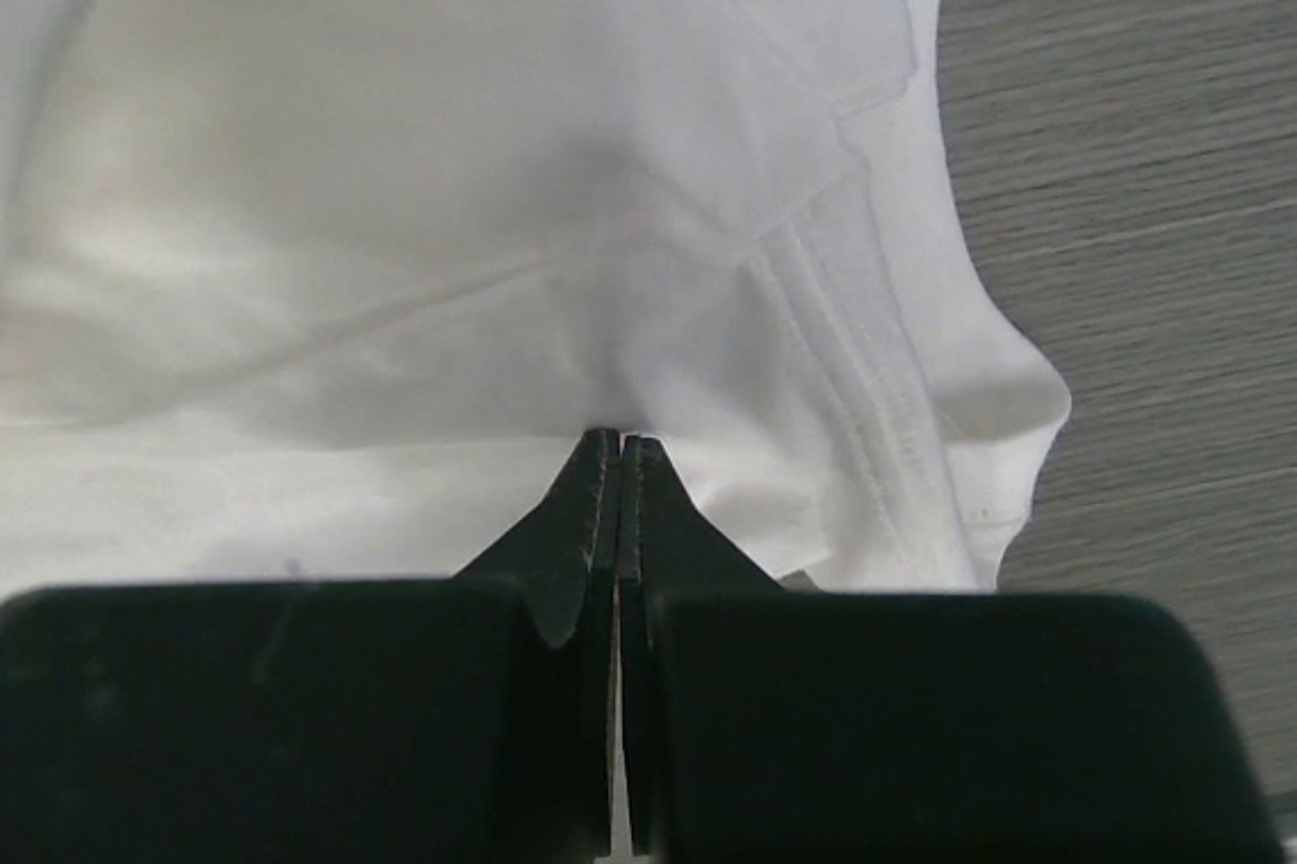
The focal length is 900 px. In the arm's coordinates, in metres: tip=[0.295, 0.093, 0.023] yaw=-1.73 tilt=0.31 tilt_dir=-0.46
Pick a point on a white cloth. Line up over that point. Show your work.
White cloth: at (370, 149)
Where the gripper would land: (619, 430)
Error right in the picture ~ -0.033 m
Error up in the picture ~ 0.053 m
Picture right, in the arm's axes = (cos(yaw), sin(yaw)) = (cos(-1.73), sin(-1.73)) = (-0.159, -0.987)
Picture up, in the arm's axes = (-sin(yaw), cos(yaw)) = (0.987, -0.159)
Move = error right * picture right + error up * picture up = -0.033 * (-0.159, -0.987) + 0.053 * (0.987, -0.159) = (0.058, 0.024) m
Target = tip + move = (0.295, 0.093) + (0.058, 0.024) = (0.353, 0.117) m
Distance to move = sqrt(0.058**2 + 0.024**2) = 0.063 m
Lined up before the move (within 0.02 m)? 0.063 >= 0.02, so no
